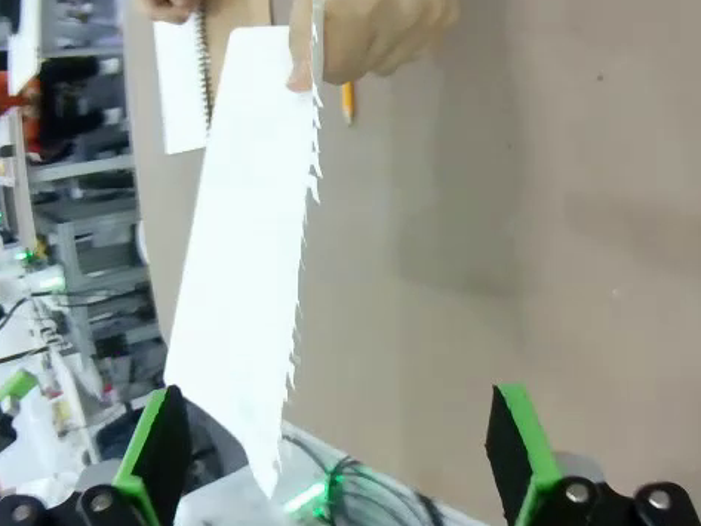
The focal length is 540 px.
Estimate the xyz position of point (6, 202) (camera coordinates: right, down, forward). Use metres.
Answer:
(-1.663, -0.285, 2.230)

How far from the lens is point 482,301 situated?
0.384 metres

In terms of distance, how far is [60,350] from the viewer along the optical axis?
2.423 meters

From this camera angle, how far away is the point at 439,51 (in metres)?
0.362

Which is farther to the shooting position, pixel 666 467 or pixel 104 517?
pixel 666 467

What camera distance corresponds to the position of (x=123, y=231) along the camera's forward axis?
7.685 feet

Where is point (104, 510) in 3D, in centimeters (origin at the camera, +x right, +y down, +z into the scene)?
(-4.5, 4.6, 8.6)

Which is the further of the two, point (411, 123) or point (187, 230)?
point (187, 230)

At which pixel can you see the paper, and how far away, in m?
(252, 267), 0.254 m

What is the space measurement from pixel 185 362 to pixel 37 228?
7.564 ft

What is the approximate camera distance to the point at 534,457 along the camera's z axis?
0.103 metres

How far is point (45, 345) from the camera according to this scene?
2.429 metres

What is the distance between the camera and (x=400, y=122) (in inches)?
15.86

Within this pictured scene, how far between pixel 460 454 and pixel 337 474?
1.414ft

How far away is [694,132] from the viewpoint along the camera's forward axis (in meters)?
0.247

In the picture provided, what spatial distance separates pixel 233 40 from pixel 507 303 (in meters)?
0.249

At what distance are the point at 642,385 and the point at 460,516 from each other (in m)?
0.446

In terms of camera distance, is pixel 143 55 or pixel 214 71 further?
pixel 143 55
